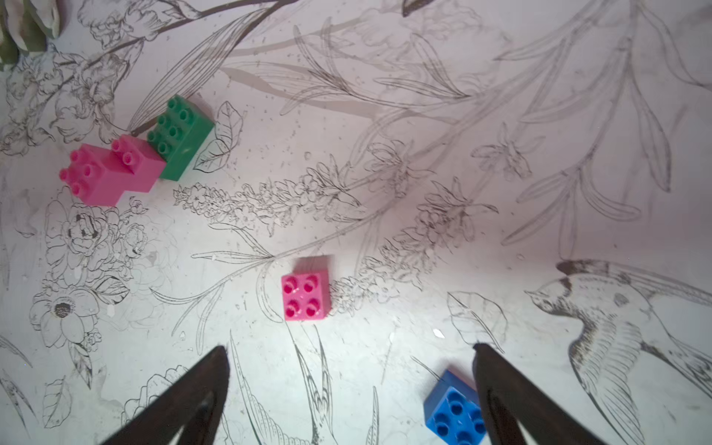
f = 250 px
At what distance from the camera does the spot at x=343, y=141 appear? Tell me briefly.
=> 8.0 inches.
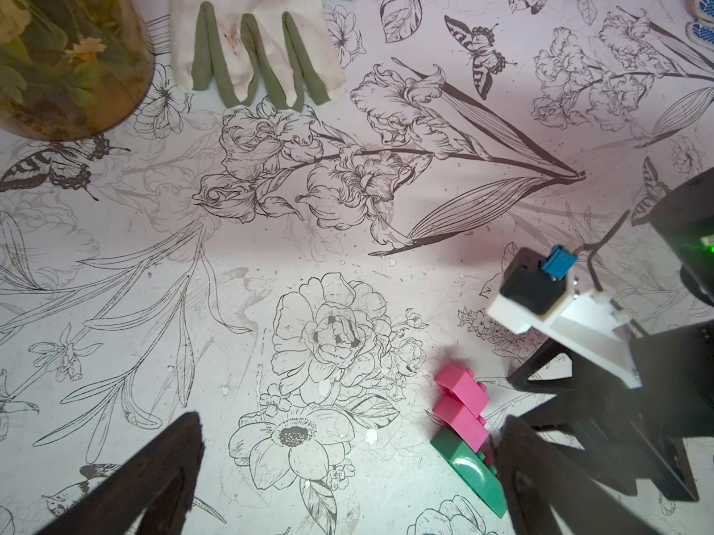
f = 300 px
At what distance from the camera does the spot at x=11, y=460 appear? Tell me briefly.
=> 8.0 inches.
